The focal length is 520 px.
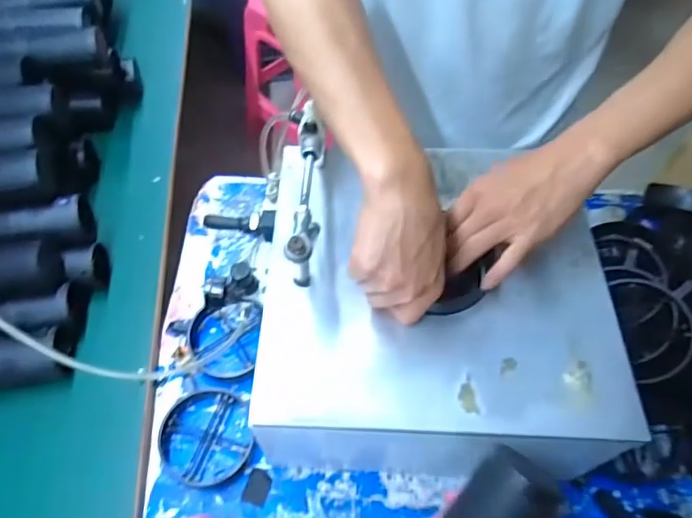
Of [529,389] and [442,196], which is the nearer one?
[529,389]

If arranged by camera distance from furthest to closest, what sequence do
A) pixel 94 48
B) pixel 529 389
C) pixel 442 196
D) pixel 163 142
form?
pixel 163 142, pixel 94 48, pixel 442 196, pixel 529 389

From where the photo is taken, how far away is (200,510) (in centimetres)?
51.2

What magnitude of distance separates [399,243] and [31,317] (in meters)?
0.427

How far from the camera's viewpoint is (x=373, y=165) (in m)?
0.385

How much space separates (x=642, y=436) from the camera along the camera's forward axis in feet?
1.314

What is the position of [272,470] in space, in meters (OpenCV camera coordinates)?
(-0.076, 0.217, 0.533)

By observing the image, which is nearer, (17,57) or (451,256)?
(451,256)

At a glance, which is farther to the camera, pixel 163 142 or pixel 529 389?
pixel 163 142

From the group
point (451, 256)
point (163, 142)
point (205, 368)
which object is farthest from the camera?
point (163, 142)

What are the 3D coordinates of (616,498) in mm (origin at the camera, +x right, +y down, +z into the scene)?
(264, 235, 526)

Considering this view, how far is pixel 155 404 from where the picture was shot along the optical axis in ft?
1.880

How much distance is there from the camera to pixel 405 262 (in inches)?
15.33

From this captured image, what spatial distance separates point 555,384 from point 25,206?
0.571m

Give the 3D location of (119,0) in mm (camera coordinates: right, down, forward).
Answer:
(-456, -521, 1028)

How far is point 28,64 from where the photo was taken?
2.117ft

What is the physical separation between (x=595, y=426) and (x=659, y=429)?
196 millimetres

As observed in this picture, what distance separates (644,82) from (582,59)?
0.218 metres

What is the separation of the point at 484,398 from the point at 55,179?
539 millimetres

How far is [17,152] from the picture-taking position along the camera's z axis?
1.856 feet

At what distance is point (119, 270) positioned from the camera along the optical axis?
0.645m

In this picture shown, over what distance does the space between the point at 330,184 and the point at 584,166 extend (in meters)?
0.234

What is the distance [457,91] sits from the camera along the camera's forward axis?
0.612 m
